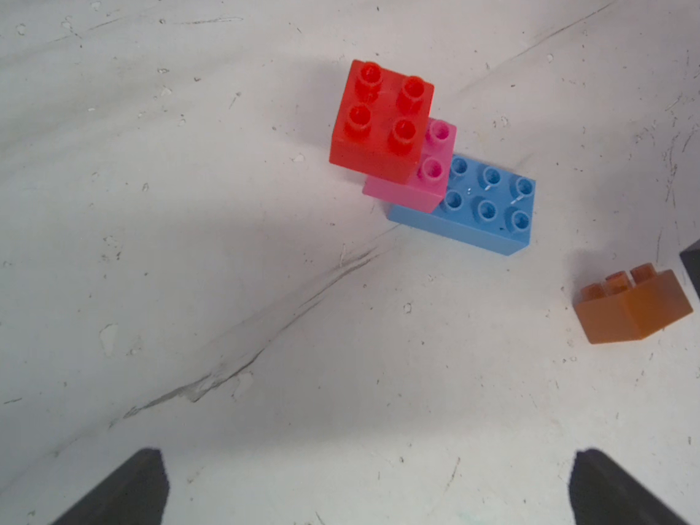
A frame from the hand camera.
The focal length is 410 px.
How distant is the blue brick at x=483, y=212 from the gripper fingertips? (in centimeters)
12.0
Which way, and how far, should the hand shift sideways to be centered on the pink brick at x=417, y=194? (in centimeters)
1.8 to the right
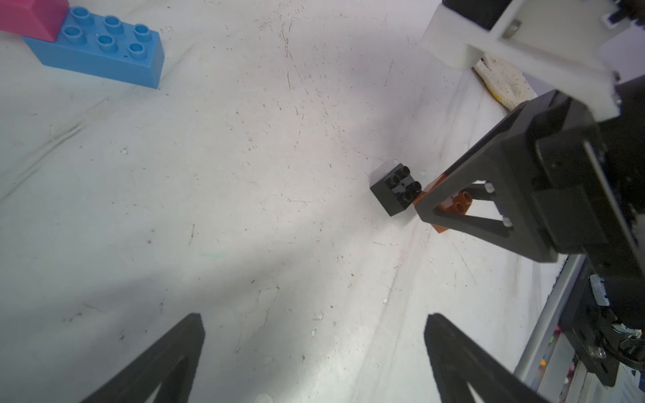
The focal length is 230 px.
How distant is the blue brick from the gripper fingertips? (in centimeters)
19.7
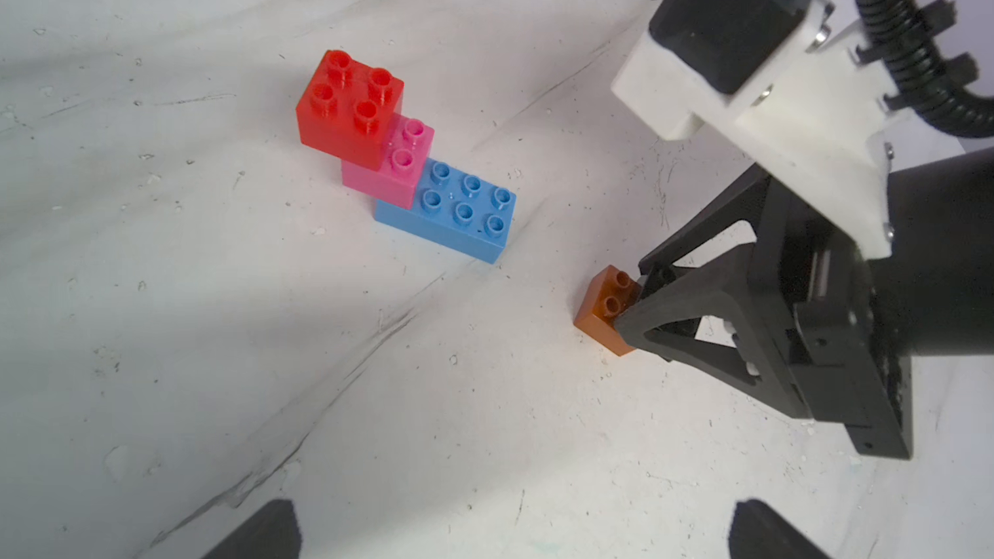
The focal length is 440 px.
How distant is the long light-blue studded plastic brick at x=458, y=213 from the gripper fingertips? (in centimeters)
14.0
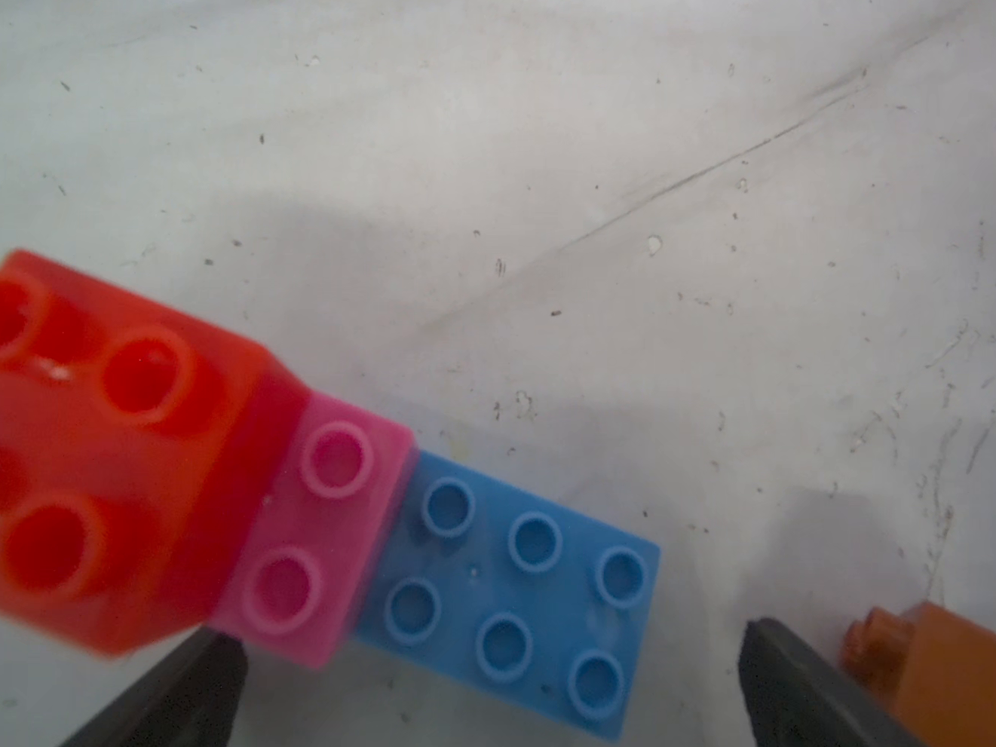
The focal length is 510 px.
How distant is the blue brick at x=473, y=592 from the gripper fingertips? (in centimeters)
1.9
